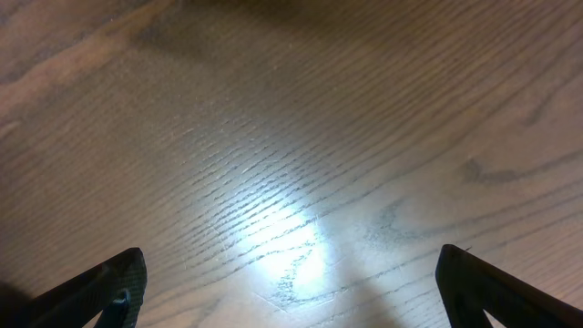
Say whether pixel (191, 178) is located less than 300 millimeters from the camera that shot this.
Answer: yes
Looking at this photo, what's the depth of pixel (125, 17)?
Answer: 170 millimeters
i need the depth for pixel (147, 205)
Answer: 205 millimeters
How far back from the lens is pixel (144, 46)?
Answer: 174 millimeters
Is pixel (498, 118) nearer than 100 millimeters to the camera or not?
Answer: no
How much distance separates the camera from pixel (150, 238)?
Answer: 213 millimeters
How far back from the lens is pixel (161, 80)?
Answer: 181 millimeters
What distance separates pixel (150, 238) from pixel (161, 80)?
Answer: 112 millimeters
